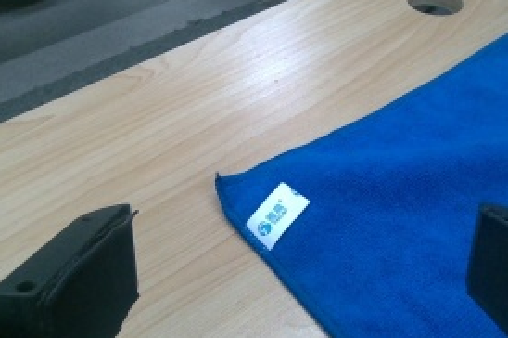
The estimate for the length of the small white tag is 3.4 cm.
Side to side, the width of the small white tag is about 2.0 cm.
